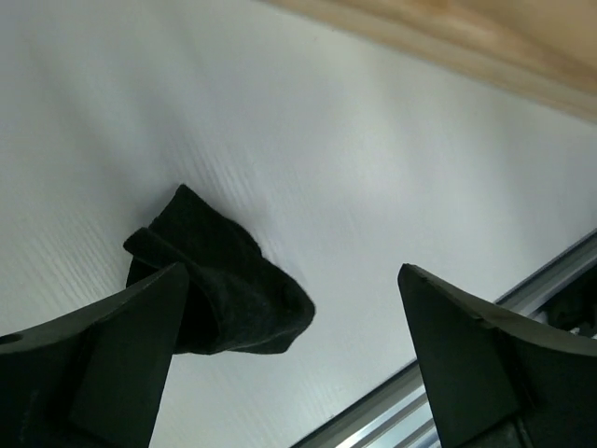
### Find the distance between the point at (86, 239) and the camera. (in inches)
8

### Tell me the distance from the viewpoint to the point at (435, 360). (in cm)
11

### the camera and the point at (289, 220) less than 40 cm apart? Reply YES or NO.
YES

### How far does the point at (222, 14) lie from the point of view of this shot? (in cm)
22

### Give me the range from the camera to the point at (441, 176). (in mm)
296

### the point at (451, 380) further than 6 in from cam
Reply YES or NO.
NO

